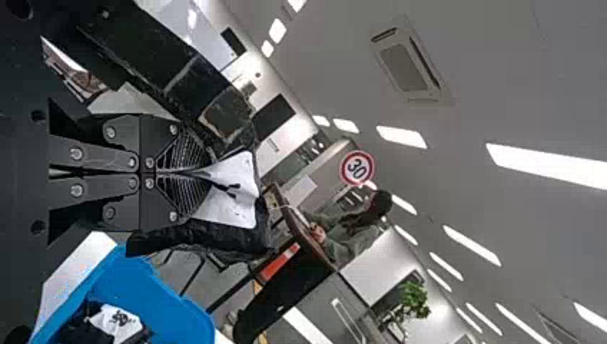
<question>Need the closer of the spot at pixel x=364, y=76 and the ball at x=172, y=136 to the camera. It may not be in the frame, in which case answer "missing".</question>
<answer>missing</answer>
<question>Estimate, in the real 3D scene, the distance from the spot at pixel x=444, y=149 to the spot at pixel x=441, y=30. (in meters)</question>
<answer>around 1.57 m</answer>
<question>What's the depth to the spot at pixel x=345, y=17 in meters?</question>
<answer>around 3.51 m</answer>
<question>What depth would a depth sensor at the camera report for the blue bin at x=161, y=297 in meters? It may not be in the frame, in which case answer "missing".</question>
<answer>around 0.54 m</answer>
